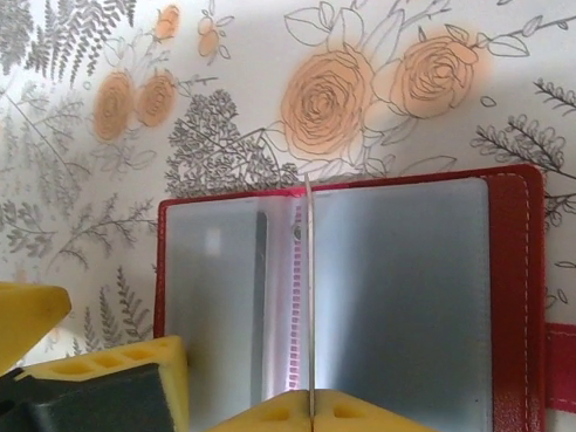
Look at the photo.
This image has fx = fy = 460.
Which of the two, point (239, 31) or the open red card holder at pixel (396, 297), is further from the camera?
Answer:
point (239, 31)
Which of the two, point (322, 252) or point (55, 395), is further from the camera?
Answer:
point (322, 252)
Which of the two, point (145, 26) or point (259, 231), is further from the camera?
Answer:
point (145, 26)
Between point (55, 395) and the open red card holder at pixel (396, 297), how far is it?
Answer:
around 9.9 centimetres
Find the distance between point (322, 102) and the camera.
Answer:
around 16.9 centimetres
